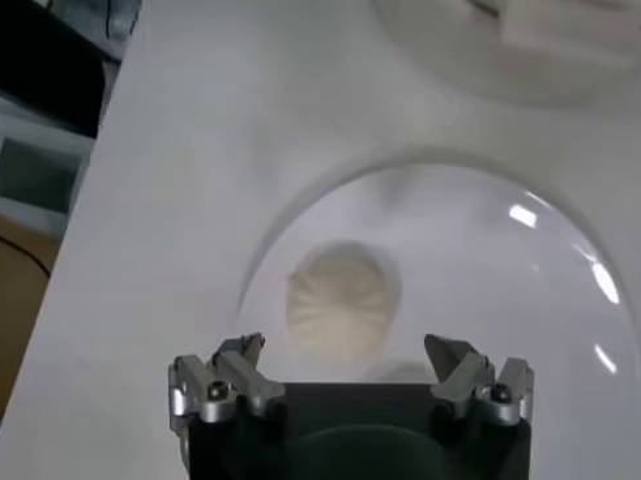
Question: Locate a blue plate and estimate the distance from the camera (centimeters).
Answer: not found

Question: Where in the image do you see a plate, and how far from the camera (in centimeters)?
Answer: 529,326, 35 cm

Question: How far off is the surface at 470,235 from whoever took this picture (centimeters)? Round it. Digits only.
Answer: 35

